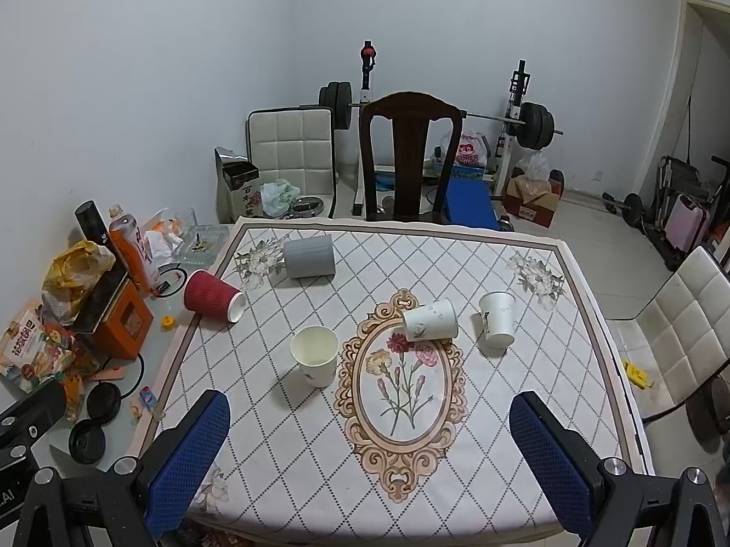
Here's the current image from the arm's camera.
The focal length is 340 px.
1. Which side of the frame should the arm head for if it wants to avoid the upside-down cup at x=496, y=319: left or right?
left
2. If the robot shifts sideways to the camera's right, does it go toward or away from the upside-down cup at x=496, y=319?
toward
